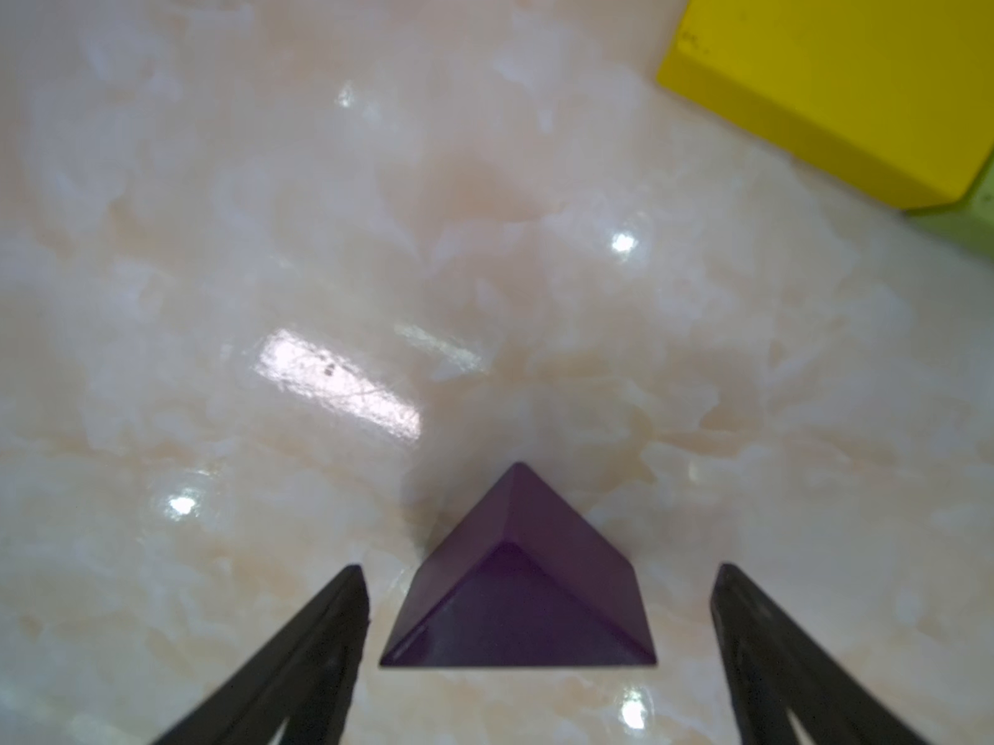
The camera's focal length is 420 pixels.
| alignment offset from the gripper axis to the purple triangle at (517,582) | left 0.5 centimetres, up 1.4 centimetres |
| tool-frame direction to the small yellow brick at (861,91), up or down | up |
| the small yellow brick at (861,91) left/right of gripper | right |
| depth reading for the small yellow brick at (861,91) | 7.6 centimetres |
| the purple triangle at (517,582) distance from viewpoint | 8.2 centimetres |
